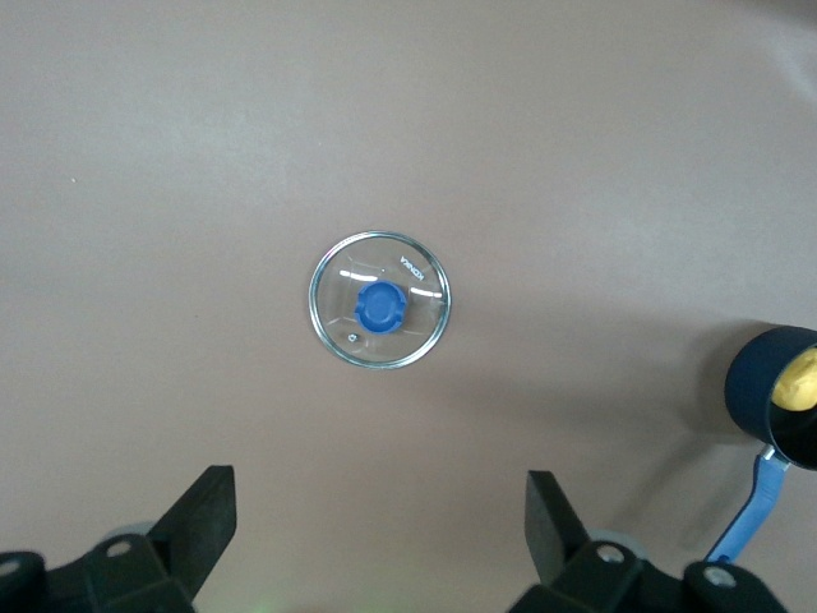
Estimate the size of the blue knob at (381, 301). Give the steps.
Actual span ≈ 6.0 cm
Edges: (375, 333), (385, 281)
Span in the image = sqrt((385 - 375)^2 + (333 - 281)^2) = 53 px
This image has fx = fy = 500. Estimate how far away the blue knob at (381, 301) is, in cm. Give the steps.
Depth = focal length * actual span / span in the image = 500 * 6.0 / 53 = 56.6 cm
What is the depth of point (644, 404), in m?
0.657
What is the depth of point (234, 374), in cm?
61.7
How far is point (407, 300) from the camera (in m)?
0.615
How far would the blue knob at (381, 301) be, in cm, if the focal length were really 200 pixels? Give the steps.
Depth = focal length * actual span / span in the image = 200 * 6.0 / 53 = 22.6 cm
